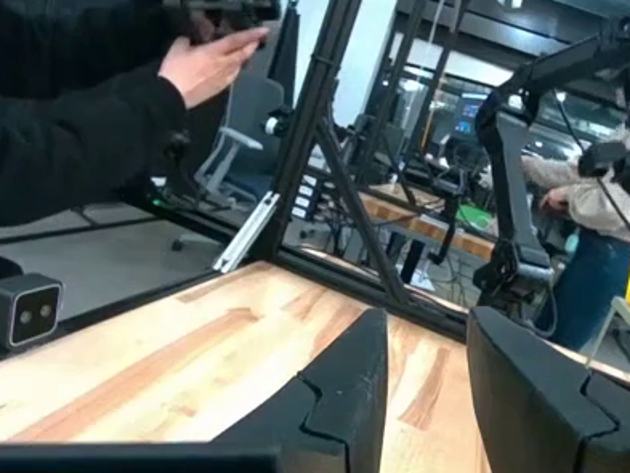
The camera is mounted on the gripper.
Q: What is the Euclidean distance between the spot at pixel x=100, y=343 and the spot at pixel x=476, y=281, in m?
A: 0.508 metres
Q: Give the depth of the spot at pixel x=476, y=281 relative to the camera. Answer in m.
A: 0.756 metres
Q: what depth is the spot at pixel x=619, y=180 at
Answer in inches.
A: 22.8 inches
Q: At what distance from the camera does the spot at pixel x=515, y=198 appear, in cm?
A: 73.2 centimetres
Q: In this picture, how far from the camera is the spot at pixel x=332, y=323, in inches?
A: 26.9 inches
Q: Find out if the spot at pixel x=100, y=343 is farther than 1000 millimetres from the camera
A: no
